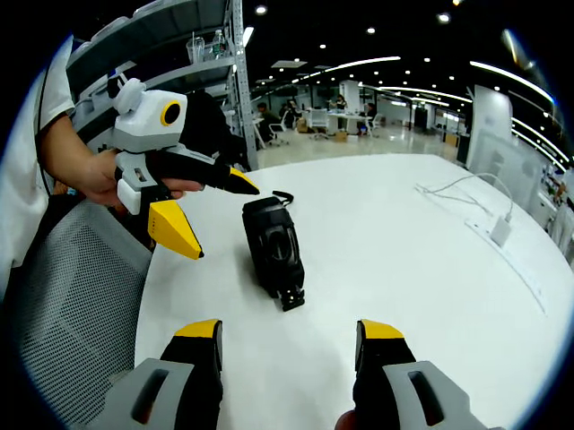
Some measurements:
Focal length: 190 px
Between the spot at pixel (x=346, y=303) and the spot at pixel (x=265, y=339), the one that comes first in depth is the spot at pixel (x=265, y=339).
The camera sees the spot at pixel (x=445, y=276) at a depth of 18.0 centimeters.
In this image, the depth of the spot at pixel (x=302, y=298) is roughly 18.7 centimeters.
